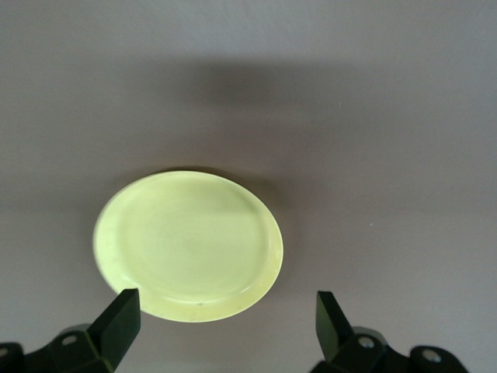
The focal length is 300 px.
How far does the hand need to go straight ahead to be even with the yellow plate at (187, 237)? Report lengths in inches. Close to 5.9 in.
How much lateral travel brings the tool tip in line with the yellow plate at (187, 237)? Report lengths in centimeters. 5.3 cm to the left.
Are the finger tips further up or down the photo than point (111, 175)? The finger tips are further down in the photo.
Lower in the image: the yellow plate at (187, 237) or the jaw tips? The jaw tips are lower in the image.
